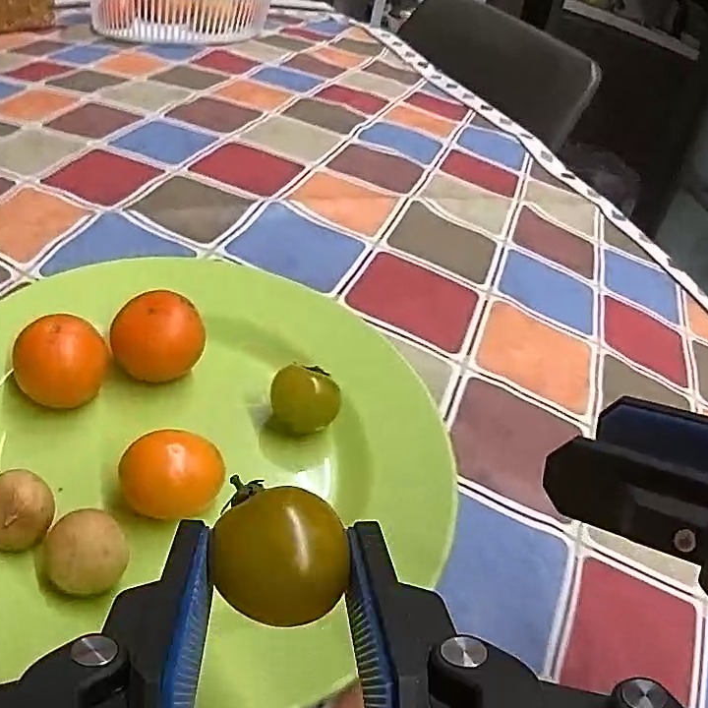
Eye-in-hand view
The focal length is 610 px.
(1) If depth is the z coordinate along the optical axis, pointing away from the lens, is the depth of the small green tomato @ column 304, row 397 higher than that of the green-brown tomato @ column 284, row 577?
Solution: yes
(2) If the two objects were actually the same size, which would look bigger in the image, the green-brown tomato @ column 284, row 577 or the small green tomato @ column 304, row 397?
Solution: the green-brown tomato
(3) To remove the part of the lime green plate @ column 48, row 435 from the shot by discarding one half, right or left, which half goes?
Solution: left
